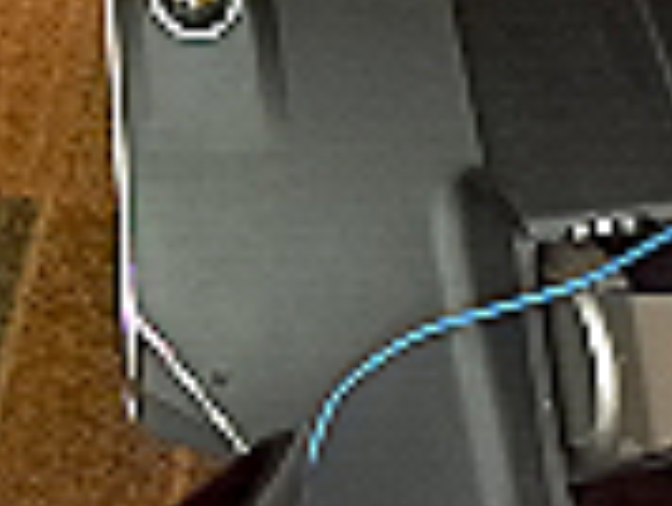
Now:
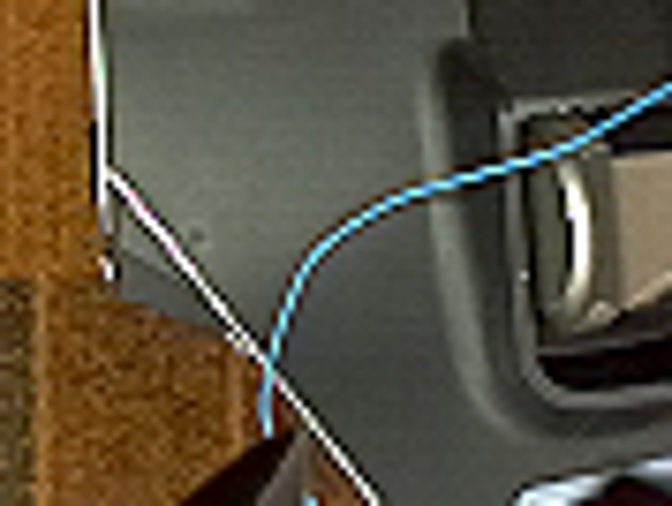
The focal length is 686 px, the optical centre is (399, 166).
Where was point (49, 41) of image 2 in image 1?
hidden
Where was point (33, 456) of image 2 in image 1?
out of view
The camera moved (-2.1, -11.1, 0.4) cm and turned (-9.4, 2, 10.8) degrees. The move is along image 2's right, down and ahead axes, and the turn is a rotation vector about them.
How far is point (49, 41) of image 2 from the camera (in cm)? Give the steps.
Same point in image 1: hidden, so can't triangulate
Depth by eye ≈ 65.6 cm
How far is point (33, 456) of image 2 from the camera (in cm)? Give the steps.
Same point in image 1: out of view, so can't triangulate
Depth by eye ≈ 64.5 cm
